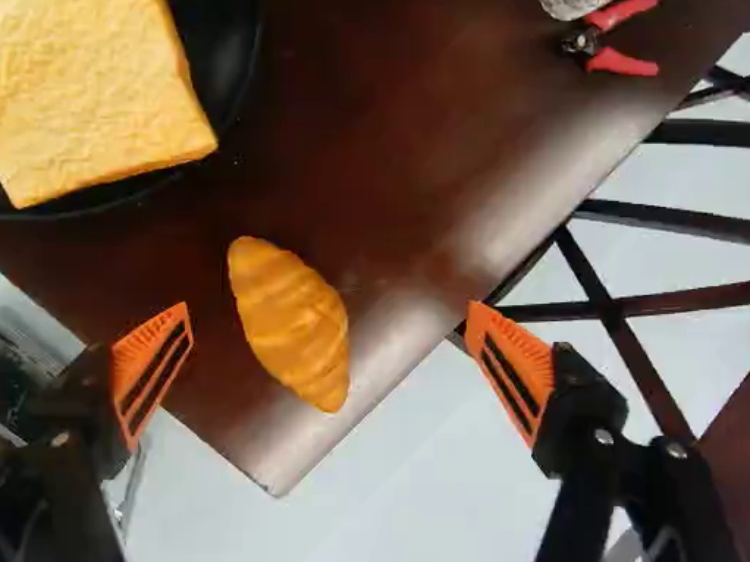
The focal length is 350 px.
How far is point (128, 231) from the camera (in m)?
0.221
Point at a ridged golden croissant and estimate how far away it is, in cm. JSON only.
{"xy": [292, 313], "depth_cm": 21.7}
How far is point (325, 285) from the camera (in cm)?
23.6
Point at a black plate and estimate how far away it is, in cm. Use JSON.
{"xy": [217, 19], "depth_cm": 21.1}
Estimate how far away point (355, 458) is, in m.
1.140
